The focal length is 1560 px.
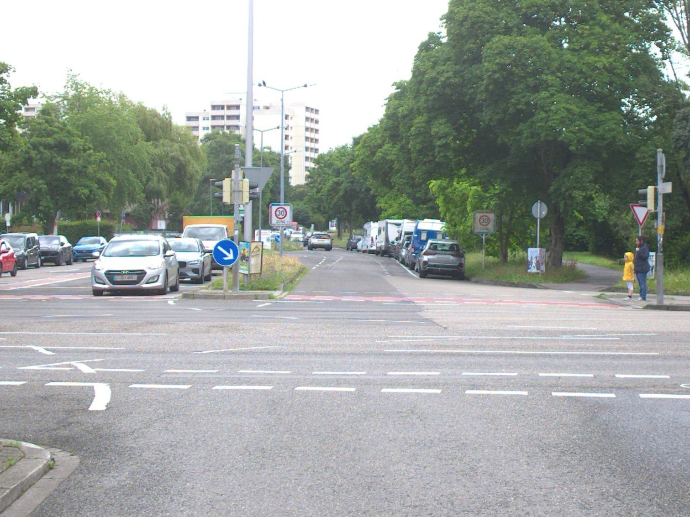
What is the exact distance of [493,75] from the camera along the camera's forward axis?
56475 mm

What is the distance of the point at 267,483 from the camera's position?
28.7ft

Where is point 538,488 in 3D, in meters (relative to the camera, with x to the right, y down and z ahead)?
(1.06, 1.25, 8.54)

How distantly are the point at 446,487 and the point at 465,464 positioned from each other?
730mm

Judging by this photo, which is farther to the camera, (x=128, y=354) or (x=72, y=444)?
(x=128, y=354)

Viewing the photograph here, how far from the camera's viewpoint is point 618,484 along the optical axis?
8686mm

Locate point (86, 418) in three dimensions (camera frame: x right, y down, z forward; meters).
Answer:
(-1.83, 1.13, 11.10)

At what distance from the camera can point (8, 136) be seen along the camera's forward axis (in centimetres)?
4447

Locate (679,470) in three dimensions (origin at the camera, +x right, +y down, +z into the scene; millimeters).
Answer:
(1972, 1241, 9210)

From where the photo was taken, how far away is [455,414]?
452 inches

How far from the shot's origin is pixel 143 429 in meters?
10.8

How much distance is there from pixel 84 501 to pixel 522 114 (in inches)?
1910

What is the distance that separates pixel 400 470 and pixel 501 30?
4846 cm

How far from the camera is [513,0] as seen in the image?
193ft

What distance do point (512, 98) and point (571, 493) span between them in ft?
160

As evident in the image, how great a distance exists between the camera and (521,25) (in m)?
56.4

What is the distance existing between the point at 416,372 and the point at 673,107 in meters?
42.4

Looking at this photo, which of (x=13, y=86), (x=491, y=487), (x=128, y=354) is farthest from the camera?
(x=13, y=86)

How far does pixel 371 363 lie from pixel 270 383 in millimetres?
2820

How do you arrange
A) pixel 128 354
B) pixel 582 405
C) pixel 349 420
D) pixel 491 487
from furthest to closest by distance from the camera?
pixel 128 354 > pixel 582 405 > pixel 349 420 > pixel 491 487

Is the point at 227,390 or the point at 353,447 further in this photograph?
the point at 227,390

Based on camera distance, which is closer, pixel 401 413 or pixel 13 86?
pixel 401 413

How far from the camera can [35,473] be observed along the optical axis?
8869 mm
